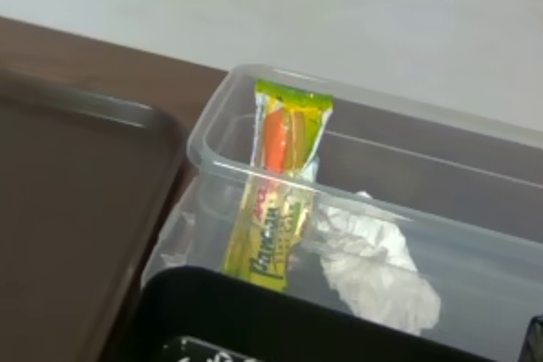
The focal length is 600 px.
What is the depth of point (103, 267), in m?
0.344
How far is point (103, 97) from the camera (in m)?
0.499
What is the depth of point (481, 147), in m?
0.389
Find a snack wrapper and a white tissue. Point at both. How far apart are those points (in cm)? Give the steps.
Snack wrapper: at (295, 110), depth: about 35.0 cm
White tissue: at (379, 286), depth: about 32.8 cm
Offset across the image: about 10.8 cm
Depth offset = 35.0 - 32.8 = 2.2 cm
Total distance = sqrt(offset across the image^2 + depth offset^2) = sqrt(10.8^2 + 2.2^2) = 11.0 cm
